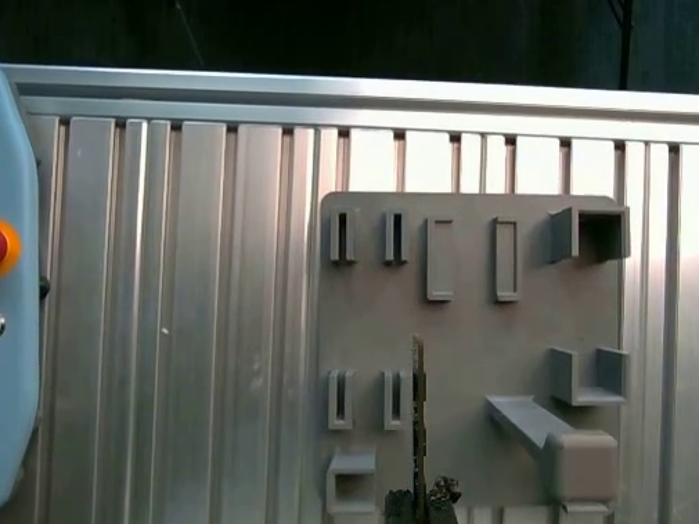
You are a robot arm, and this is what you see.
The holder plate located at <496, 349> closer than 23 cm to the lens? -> nope
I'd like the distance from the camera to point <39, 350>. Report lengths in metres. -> 0.387 m
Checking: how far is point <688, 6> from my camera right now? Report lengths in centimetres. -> 123.7 cm
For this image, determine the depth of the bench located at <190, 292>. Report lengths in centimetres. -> 38.9 cm
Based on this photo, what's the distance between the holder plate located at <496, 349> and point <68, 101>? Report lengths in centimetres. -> 34.6 cm
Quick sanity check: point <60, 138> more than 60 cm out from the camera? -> nope
